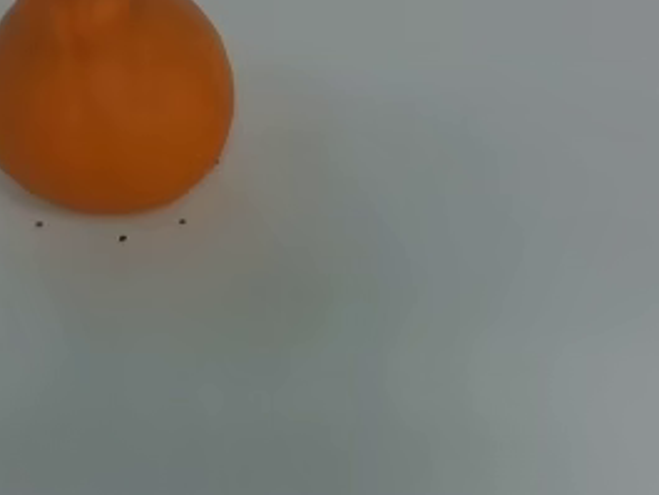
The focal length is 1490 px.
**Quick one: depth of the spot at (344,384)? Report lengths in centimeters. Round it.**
46 cm, roughly.

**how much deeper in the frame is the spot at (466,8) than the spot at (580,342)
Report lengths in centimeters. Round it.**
Around 11 cm, I think.

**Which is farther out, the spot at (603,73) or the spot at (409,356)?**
The spot at (603,73) is deeper.

